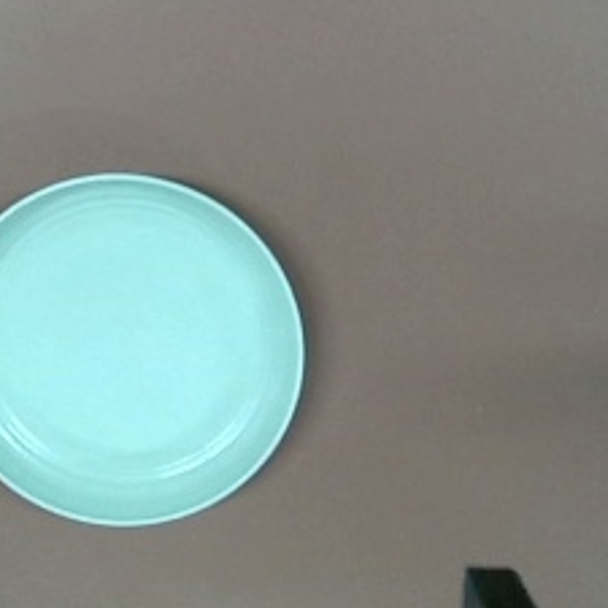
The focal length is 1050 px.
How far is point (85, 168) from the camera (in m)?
0.576
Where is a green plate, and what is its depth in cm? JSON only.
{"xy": [122, 349], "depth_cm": 58.9}
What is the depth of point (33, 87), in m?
0.569
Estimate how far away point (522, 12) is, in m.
0.556
